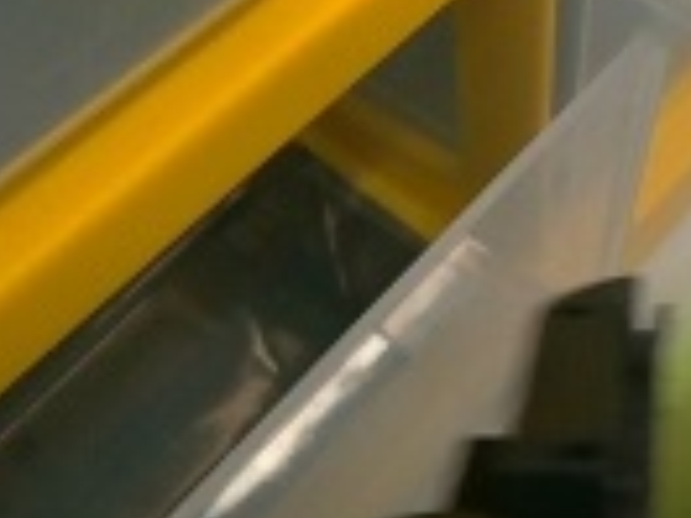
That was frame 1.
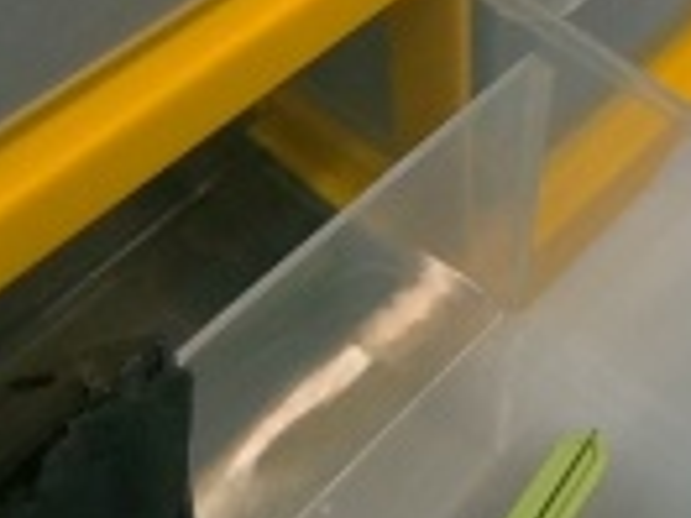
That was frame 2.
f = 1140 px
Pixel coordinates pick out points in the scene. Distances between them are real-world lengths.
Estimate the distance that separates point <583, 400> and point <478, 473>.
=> 1.1 inches
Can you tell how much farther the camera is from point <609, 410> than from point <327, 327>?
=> 2.7 inches
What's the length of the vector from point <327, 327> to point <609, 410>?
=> 3.7 inches
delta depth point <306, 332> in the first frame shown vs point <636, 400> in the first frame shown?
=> 5.3 inches
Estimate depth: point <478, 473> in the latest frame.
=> 9.3 inches
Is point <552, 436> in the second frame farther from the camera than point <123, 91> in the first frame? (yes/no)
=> yes
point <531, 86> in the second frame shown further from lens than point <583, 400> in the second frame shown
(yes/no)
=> no
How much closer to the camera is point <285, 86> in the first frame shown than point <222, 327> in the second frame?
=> 1.2 inches
